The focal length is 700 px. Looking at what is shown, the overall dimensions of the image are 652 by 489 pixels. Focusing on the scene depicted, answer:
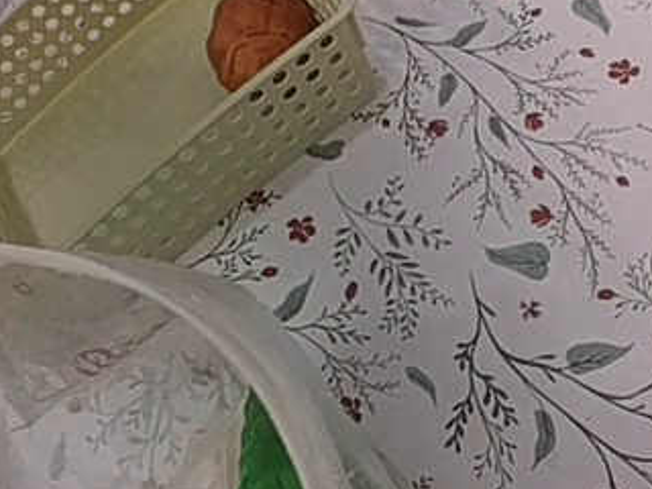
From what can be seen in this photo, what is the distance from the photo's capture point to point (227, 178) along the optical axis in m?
0.375

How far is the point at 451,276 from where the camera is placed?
346 millimetres

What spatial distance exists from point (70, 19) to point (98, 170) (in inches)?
4.50

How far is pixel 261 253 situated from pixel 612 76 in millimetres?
220

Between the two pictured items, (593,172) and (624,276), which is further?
(593,172)

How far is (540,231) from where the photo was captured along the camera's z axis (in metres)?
0.339

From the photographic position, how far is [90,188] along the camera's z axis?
1.469 feet

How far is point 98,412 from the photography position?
0.387 metres

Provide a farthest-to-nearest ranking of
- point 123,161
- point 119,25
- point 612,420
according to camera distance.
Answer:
1. point 119,25
2. point 123,161
3. point 612,420

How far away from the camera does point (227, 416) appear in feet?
1.162

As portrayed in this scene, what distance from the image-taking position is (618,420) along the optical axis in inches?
11.55

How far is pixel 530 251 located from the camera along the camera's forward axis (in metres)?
0.337

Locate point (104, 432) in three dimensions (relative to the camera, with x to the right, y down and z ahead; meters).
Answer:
(-0.129, 0.107, 0.380)

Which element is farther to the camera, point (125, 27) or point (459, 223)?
point (125, 27)

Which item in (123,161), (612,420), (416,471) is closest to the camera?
(612,420)

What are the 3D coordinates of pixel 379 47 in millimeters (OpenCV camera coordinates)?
(32, -120, 414)

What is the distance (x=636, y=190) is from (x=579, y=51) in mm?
91

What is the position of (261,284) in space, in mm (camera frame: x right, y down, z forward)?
(-35, 22, 380)

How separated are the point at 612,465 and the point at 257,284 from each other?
208mm

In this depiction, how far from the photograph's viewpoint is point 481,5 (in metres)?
0.401

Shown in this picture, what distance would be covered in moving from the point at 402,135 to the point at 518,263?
0.100 metres

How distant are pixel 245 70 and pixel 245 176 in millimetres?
59

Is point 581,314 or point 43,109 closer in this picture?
point 581,314
